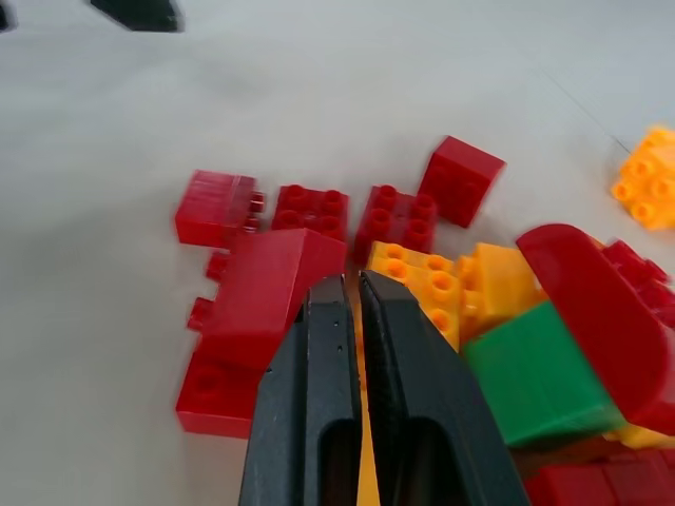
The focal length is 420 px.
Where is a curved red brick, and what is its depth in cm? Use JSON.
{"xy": [595, 306], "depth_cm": 11.0}
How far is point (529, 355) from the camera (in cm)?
12.0
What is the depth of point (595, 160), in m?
0.245
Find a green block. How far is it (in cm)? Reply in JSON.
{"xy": [538, 380], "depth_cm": 11.6}
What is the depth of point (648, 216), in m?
0.222
